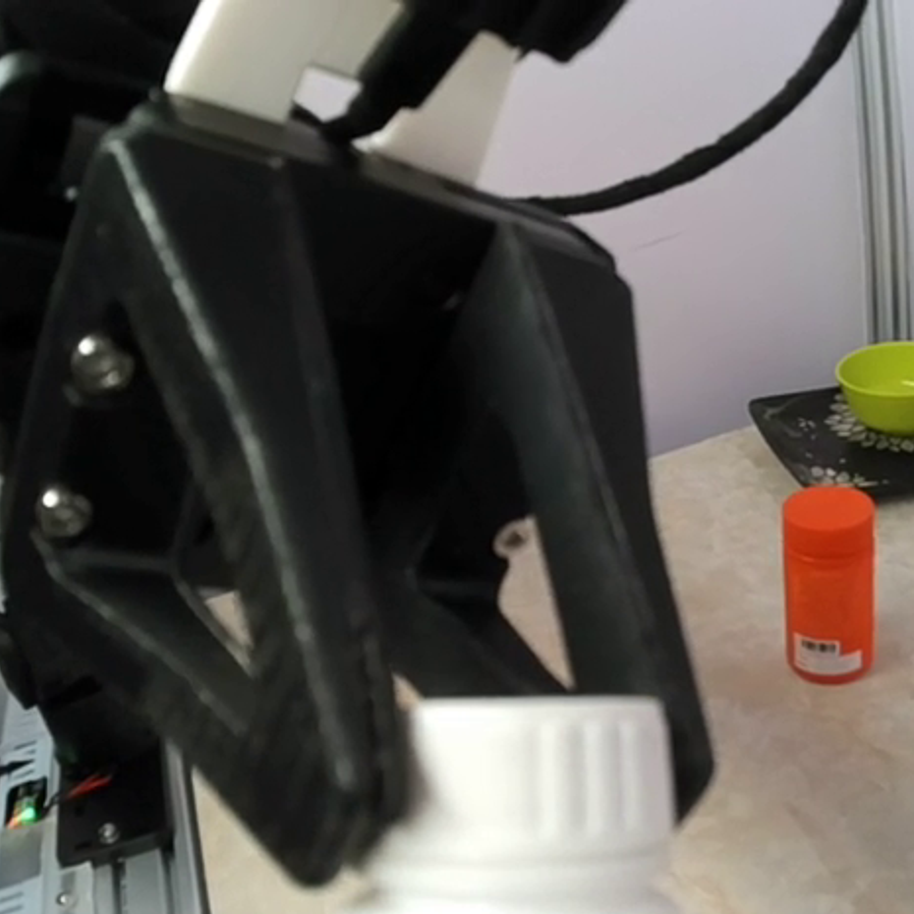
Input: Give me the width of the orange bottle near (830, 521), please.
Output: approximately 5 centimeters
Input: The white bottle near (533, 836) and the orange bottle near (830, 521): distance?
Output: approximately 48 centimeters
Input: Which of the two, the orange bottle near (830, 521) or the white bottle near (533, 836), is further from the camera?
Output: the orange bottle
